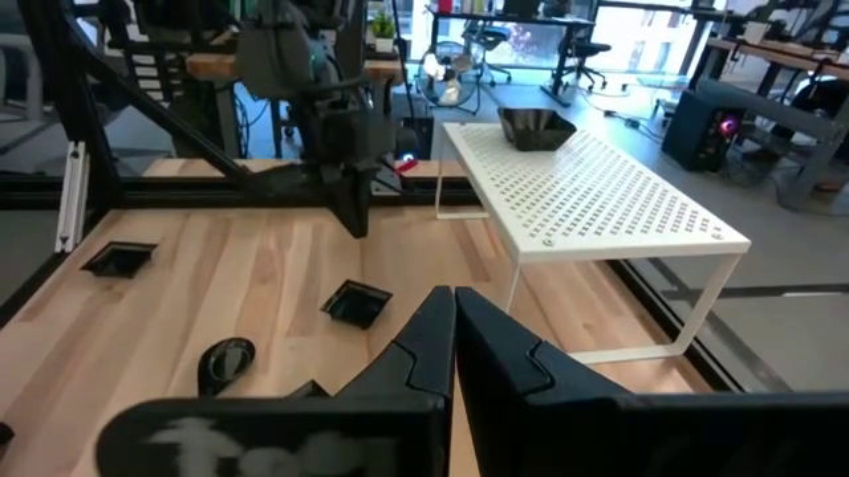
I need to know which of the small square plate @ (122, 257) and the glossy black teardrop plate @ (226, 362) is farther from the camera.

The small square plate.

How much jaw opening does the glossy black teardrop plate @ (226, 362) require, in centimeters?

It's about 6.0 cm across.

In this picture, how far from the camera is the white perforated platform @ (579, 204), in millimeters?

It's about 432 mm away.

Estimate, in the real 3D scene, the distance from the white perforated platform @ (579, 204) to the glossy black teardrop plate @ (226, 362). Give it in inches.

15.0 in

